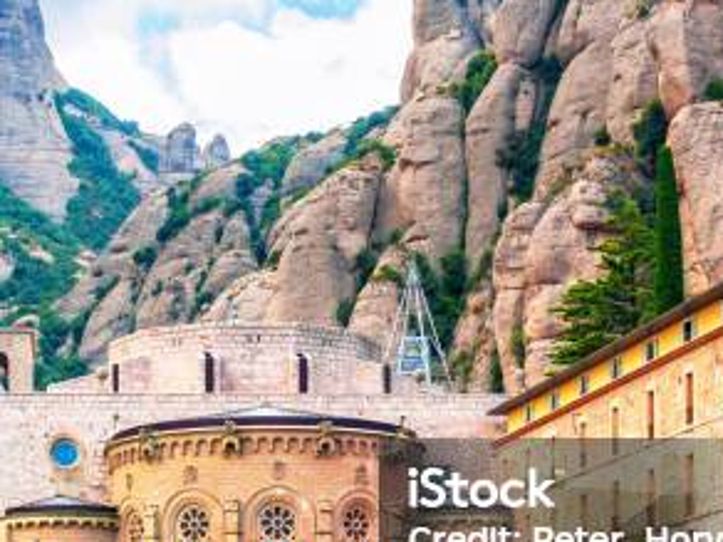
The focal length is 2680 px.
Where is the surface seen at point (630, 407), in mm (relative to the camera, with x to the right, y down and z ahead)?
(7620, 3870, 76333)

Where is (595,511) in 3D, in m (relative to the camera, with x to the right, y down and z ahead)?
(6.92, 7.11, 79.46)

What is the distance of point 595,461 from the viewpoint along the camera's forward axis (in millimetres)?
79381

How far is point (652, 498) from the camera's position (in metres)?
73.4

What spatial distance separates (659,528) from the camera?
72.3 metres

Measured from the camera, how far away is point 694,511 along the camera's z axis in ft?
229

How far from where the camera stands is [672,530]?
71.5m

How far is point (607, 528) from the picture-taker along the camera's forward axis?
7834 centimetres

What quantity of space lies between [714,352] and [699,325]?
5.28ft

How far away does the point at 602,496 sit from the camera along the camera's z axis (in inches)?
3090

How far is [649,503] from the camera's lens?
73457 mm

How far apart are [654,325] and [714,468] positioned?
20.6ft

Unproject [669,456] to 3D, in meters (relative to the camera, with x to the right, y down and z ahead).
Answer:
(8.28, 5.00, 72.33)

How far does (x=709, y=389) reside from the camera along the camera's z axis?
228ft
